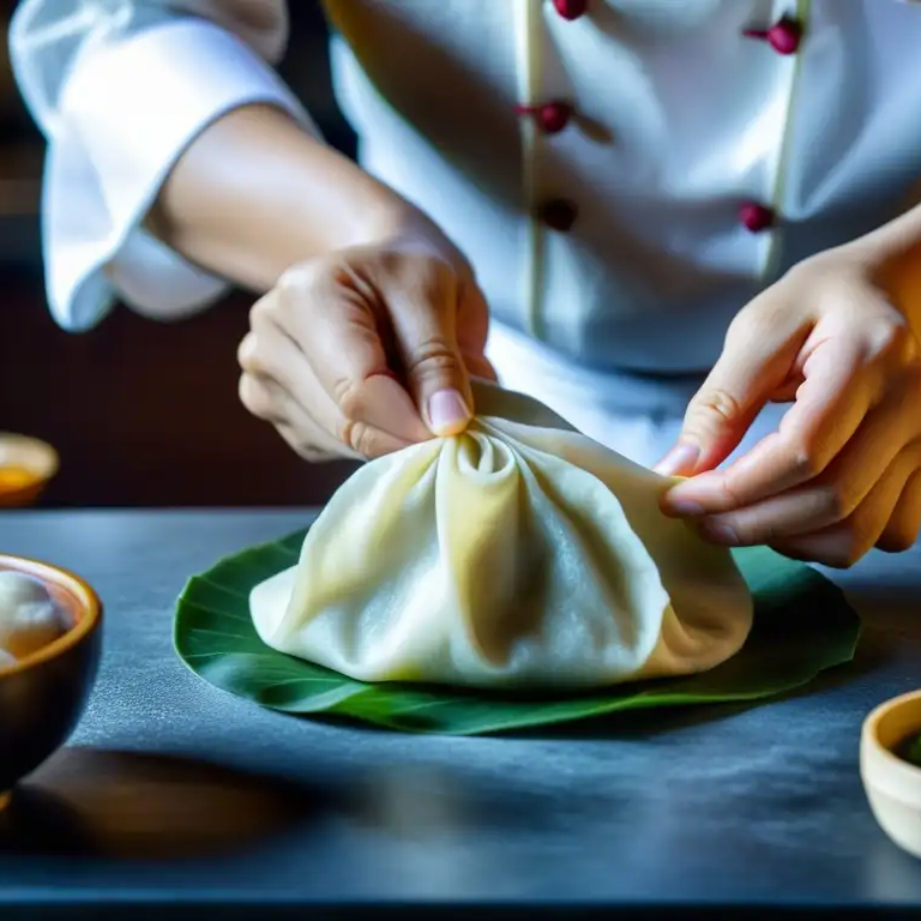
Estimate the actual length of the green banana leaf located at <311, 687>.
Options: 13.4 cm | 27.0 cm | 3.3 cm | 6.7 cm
27.0 cm
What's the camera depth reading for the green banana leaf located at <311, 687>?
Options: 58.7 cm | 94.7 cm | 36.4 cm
94.7 cm
